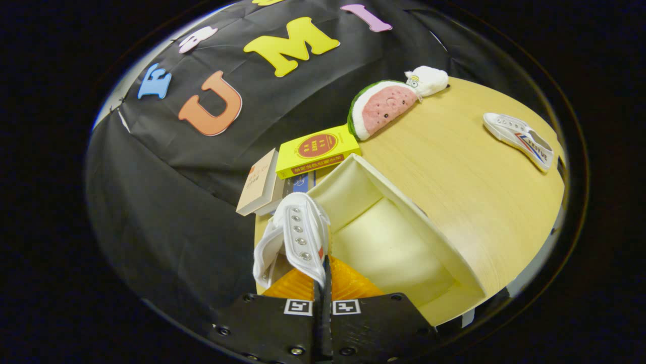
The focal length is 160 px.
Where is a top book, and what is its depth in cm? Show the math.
Pixel: (317, 150)
Endpoints: (276, 162), (355, 139)
Apparent span = √((355 − 276)² + (162 − 139)²) = 82 px
Real span ≈ 25.7 cm
Distance = focal length × real span / apparent span = 160 × 25.7 / 82 = 50.1 cm
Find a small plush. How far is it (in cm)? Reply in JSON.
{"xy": [382, 101], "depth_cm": 41.9}
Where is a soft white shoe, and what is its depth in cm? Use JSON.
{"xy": [297, 233], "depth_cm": 13.0}
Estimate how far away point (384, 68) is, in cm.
56.1
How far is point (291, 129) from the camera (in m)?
0.694
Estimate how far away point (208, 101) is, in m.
0.489
